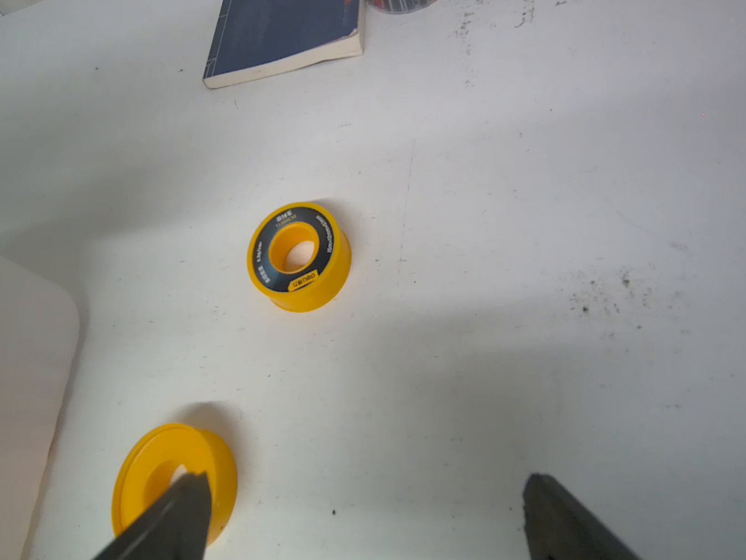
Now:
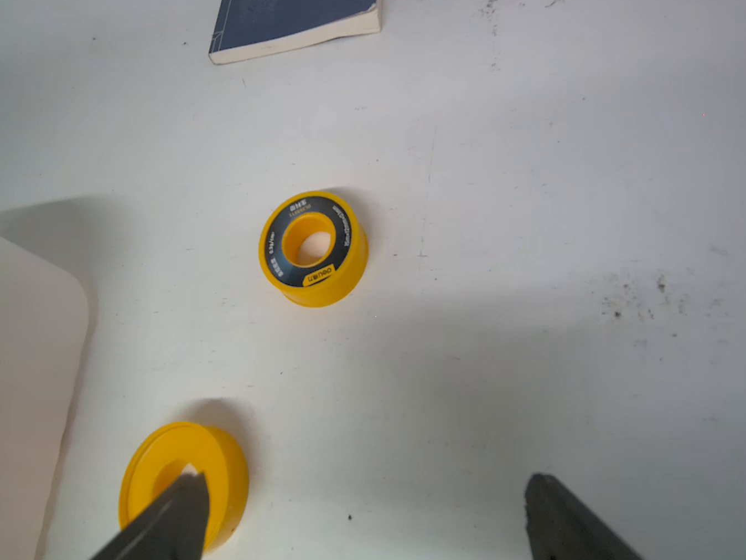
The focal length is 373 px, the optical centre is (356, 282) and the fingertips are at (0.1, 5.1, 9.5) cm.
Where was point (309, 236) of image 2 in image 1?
[295, 244]
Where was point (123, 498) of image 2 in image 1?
[116, 499]
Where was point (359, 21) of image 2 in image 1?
[342, 45]
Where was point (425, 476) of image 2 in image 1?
[411, 474]
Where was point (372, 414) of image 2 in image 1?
[356, 412]
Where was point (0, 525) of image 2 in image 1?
out of view
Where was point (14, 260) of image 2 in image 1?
[10, 276]
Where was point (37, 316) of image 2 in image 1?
[31, 329]
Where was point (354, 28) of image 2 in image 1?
[337, 52]
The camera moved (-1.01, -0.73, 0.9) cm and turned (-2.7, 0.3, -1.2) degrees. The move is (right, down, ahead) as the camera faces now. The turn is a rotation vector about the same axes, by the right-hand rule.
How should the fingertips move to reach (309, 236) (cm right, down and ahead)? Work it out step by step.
Match in image 1: (295, 244)
Lens distortion: small
Corrected for the turn = (295, 244) rotated by (2.7, -0.3, 1.2) degrees = (294, 225)
Shift in x = 294 - 309 = -15 px
Pixels from centre = 294 - 356 = -62 px
Depth = (focal length * move right - pixels from centre * move ahead) / shift = (373 * (-1.01) - (-62) * 0.9) / (-15) = (-376.73 - (-55.8)) / (-15) = -320.93 / (-15) = 21.4 cm
Right of the camera = (x - centre x) * depth / focal length = (309 - 356) * 21.4 / 373 = -2.7 cm
Down from the camera = (y - centre y) * depth / focal length = (236 - 282) * 21.4 / 373 = -2.6 cm
Offset = (right, down, depth) - fingertips = (-2.7, -2.6, 21.4) - (0.1, 5.1, 9.5) = (-2.8, -7.7, 11.9) cm
Would closing now pinch that exact spot? no
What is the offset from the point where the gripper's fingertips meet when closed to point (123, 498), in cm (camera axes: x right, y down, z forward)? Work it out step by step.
Match in image 1: (116, 499)
Lens distortion: small
Corrected for the turn = (116, 499) rotated by (2.7, -0.3, 1.2) degrees = (115, 472)
Shift in y = 472 - 498 = -26 px
Pixels from centre = 472 - 282 = 190 px
Depth = (focal length * move down - pixels from centre * move ahead) / shift = (373 * (-0.73) - 190 * 0.9) / (-26) = (-272.29 - 171) / (-26) = -443.29 / (-26) = 17.0 cm
Right of the camera: about -10.7 cm
Down from the camera: about 9.2 cm
Offset = (right, down, depth) - fingertips = (-10.7, 9.2, 17.0) - (0.1, 5.1, 9.5) = (-10.8, 4.1, 7.5) cm
Would closing now pinch that exact spot? no
